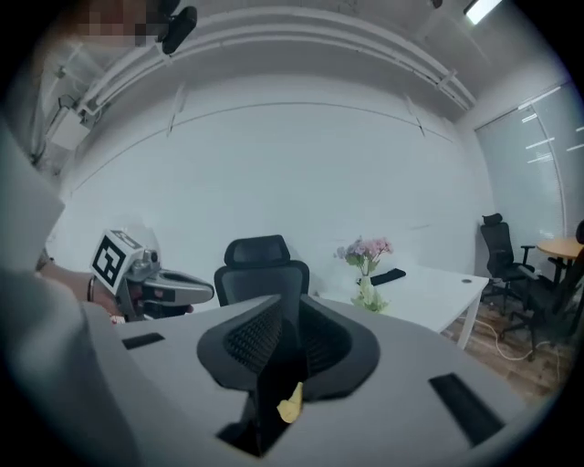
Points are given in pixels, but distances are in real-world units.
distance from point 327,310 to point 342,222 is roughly 0.822 m
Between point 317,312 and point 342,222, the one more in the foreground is point 317,312.
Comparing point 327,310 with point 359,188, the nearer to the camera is point 327,310.
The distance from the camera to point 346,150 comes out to 0.854 m.
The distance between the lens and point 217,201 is 0.781 m.
